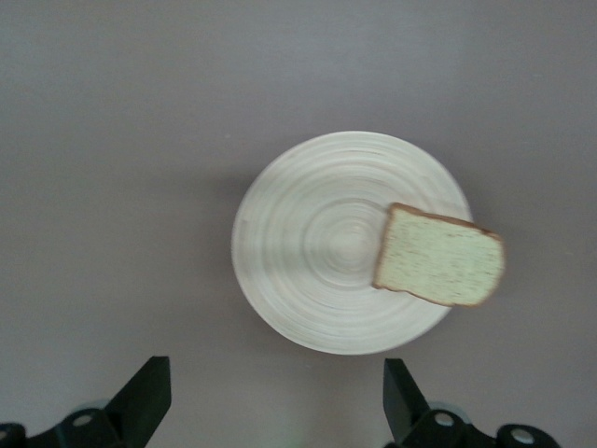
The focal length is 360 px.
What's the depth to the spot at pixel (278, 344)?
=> around 54 cm
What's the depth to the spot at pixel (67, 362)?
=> around 57 cm
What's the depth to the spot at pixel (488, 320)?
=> around 52 cm
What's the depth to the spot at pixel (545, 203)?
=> around 46 cm
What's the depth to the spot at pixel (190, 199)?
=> around 48 cm
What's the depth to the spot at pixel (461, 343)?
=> around 53 cm
